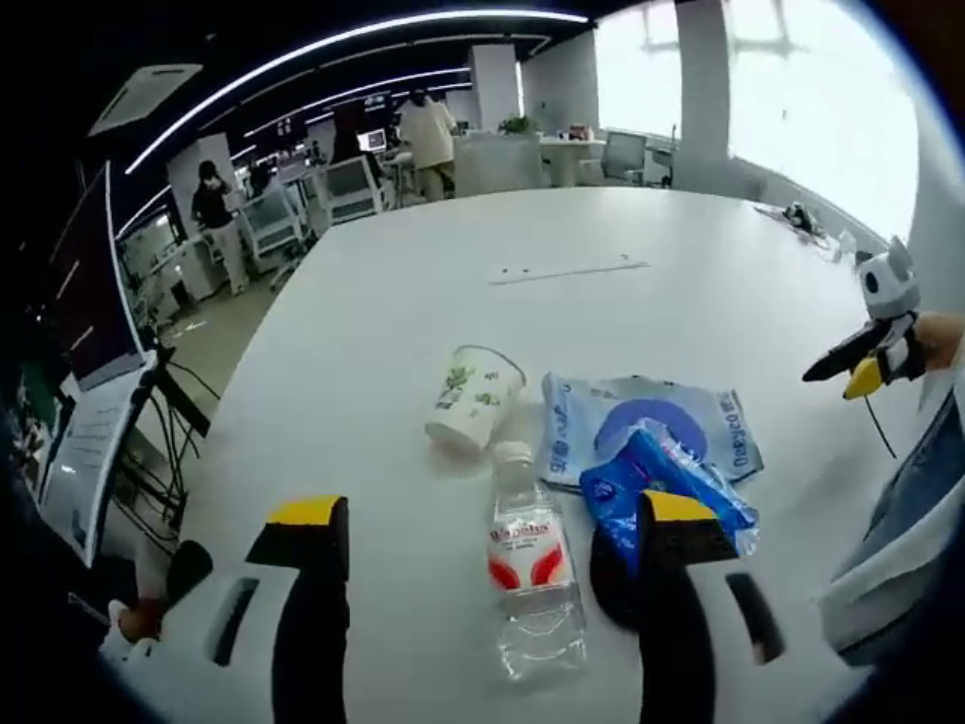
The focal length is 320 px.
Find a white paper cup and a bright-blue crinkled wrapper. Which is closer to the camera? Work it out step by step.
White paper cup: at (484, 383), depth ≈ 26.4 cm
Bright-blue crinkled wrapper: at (652, 460), depth ≈ 20.2 cm
Comparison: 20.2 < 26.4
Closer: bright-blue crinkled wrapper
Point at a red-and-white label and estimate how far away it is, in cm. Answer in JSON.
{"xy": [528, 543], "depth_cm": 16.6}
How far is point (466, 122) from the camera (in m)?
4.659
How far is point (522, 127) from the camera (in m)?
2.907
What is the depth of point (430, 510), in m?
0.241
